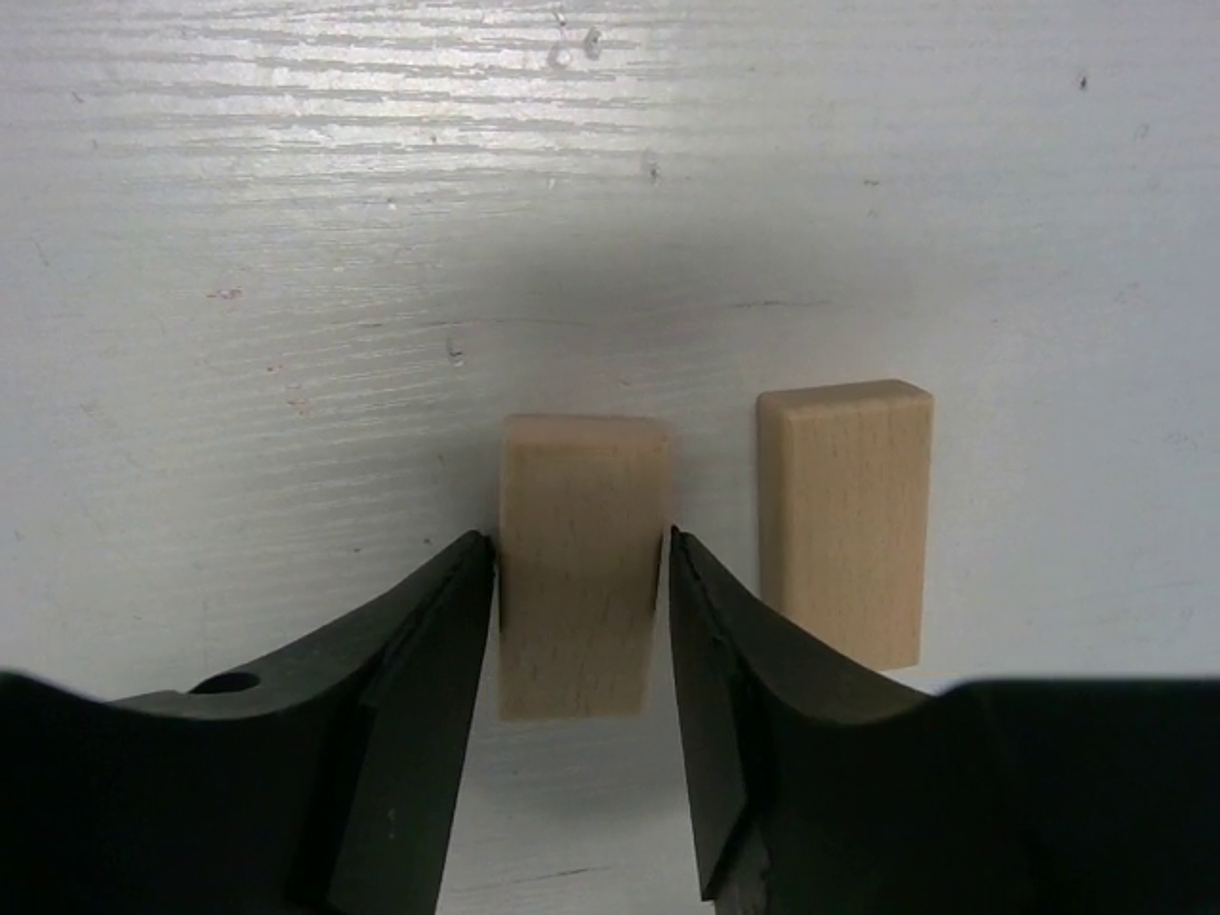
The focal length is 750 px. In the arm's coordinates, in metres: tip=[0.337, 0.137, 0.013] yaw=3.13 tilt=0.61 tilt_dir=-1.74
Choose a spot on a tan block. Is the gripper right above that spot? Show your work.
Tan block: pixel (582, 525)
Going straight down, the gripper lands at: (578, 551)
Gap right in the picture ≈ 0.000 m
Gap up in the picture ≈ 0.010 m
Picture right, in the arm's axes = (cos(yaw), sin(yaw)) = (cos(3.13), sin(3.13)) = (-1.000, 0.012)
Picture up, in the arm's axes = (-sin(yaw), cos(yaw)) = (-0.012, -1.000)
Move = gap right × picture right + gap up × picture up = 0.000 × (-1.000, 0.012) + 0.010 × (-0.012, -1.000) = (0.000, -0.010) m
Goal = tip + move = (0.337, 0.137) + (0.000, -0.010) = (0.337, 0.127) m
Distance to move = √(0.000² + (-0.010)²) = 0.010 m
Lined up (within 0.02 m)? 0.010 < 0.02, so yes
